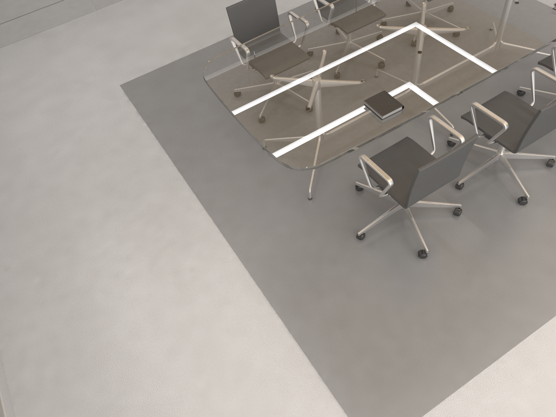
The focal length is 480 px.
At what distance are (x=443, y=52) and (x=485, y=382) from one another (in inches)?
81.0

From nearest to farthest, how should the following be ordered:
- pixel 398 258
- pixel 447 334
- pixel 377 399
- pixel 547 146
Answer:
pixel 377 399 → pixel 447 334 → pixel 398 258 → pixel 547 146

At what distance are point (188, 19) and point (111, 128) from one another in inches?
67.8

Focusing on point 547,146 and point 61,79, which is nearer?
point 547,146

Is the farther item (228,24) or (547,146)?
(228,24)

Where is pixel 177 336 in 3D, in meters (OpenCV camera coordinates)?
(-0.61, 0.78, 2.94)

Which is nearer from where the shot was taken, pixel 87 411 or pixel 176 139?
pixel 87 411

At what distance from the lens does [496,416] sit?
2465mm

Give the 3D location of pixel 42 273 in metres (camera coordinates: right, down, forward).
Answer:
(-1.64, 0.45, 3.34)

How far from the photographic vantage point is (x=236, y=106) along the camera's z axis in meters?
3.08

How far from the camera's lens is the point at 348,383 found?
2.64 m

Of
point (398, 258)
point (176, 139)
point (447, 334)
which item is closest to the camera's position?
point (447, 334)

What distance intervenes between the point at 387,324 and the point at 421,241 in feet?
1.93

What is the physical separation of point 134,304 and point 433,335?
185 centimetres

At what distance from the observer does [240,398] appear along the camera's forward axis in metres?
2.66

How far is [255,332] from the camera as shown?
2.90 m

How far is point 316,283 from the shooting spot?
3046mm

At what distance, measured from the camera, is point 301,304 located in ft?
9.73

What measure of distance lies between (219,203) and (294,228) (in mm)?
612

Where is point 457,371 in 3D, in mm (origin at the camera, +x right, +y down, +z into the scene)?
(979, 888, 2619)

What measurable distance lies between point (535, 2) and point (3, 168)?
4339 millimetres

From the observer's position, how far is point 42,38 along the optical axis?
5296 millimetres

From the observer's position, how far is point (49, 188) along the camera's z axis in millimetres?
3843
